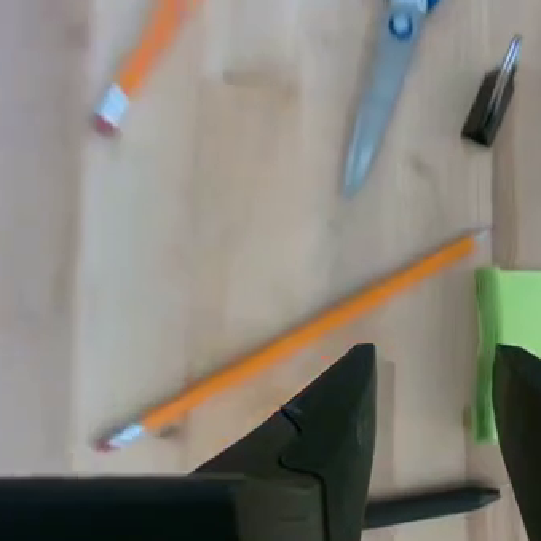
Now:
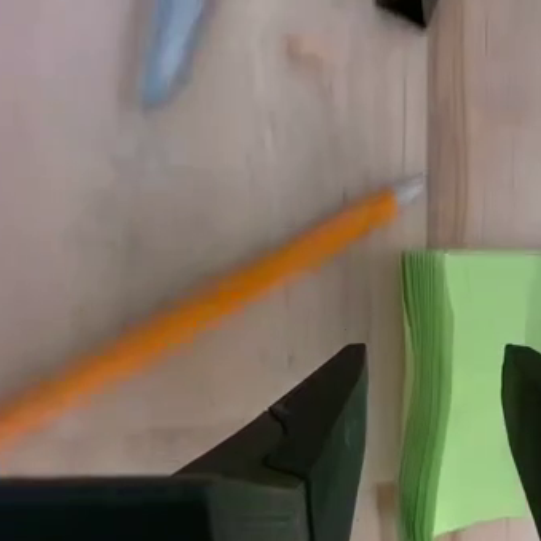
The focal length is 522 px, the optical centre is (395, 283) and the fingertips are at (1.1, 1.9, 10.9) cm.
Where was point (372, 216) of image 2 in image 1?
[460, 248]
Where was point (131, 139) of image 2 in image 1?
[340, 211]
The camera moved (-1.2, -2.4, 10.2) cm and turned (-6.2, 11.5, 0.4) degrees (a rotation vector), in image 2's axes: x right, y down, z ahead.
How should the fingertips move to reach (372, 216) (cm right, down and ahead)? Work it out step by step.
Match in image 1: (460, 248)
Lens distortion: small
Corrected for the turn = (460, 248) rotated by (6.2, -11.5, -0.4) degrees = (354, 191)
Shift in y = 191 - 216 = -25 px
Pixels from centre = 191 - 283 = -92 px
Depth = (focal length × move down - pixels from centre × move ahead) / shift = (522 × (-2.4) - (-92) × 10.2) / (-25) = (-1252.8 - (-938.4)) / (-25) = -314.4 / (-25) = 12.6 cm
Right of the camera = (x - centre x) × depth / focal length = (372 - 395) × 12.6 / 522 = -0.6 cm
Down from the camera = (y - centre y) × depth / focal length = (216 - 283) × 12.6 / 522 = -1.6 cm
Offset = (right, down, depth) - fingertips = (-0.6, -1.6, 12.6) - (1.1, 1.9, 10.9) = (-1.7, -3.5, 1.7) cm
Between the fingers? no
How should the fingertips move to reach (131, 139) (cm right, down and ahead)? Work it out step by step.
Match in image 1: (340, 211)
Lens distortion: small
Corrected for the turn = (340, 211) rotated by (6.2, -11.5, -0.4) degrees = (227, 148)
Shift in x = 227 - 131 = 96 px
Pixels from centre = 227 - 395 = -168 px
Depth = (focal length × move right - pixels from centre × move ahead) / shift = (522 × (-1.2) - (-168) × 10.2) / 96 = (-626.4 - (-1713.6)) / 96 = 1087.2 / 96 = 11.3 cm
Right of the camera = (x - centre x) × depth / focal length = (131 - 395) × 11.3 / 522 = -5.7 cm
Down from the camera = (y - centre y) × depth / focal length = (139 - 283) × 11.3 / 522 = -3.1 cm
Offset = (right, down, depth) - fingertips = (-5.7, -3.1, 11.3) - (1.1, 1.9, 10.9) = (-6.8, -5.0, 0.4) cm
Between the fingers? no
